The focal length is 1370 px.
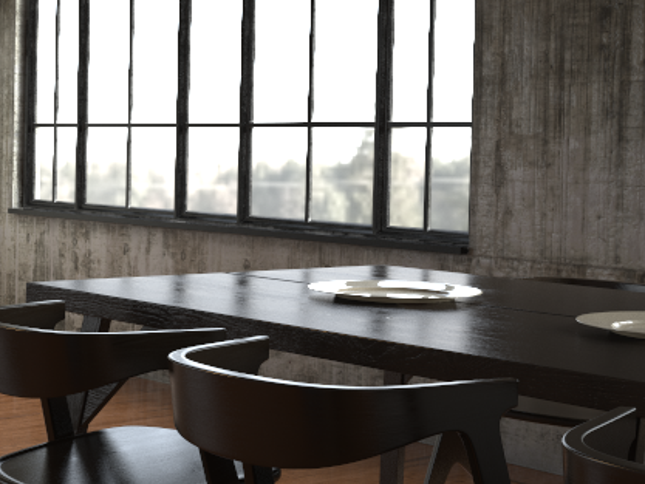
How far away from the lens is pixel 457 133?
269 inches

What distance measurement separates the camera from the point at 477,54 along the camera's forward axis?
21.6 feet

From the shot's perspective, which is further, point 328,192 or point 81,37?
point 81,37

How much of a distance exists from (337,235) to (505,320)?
12.2ft

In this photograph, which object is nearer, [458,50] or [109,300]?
[109,300]

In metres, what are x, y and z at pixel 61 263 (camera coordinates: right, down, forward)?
(-1.78, 0.15, 9.30)

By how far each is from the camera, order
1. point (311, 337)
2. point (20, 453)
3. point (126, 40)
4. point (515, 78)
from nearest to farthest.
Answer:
point (311, 337) < point (20, 453) < point (515, 78) < point (126, 40)

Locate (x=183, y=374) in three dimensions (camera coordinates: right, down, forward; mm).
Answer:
(-286, 272, 2810)

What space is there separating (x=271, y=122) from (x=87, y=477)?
4497mm

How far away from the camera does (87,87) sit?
921cm

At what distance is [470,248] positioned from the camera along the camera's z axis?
6.66 m

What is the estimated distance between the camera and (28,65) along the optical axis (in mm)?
9679

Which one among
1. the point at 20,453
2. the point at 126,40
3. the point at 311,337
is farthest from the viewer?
the point at 126,40

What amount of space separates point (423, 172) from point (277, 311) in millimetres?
3431

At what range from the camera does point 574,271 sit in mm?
6221

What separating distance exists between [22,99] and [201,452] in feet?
22.4

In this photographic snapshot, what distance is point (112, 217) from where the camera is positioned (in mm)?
8762

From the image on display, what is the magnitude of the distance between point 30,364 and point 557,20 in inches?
146

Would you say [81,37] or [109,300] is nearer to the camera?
[109,300]

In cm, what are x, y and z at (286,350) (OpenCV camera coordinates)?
(-9, 27, 340)

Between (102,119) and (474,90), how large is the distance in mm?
3302

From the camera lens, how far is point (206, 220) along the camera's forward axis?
27.0 feet

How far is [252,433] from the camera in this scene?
2.67 meters
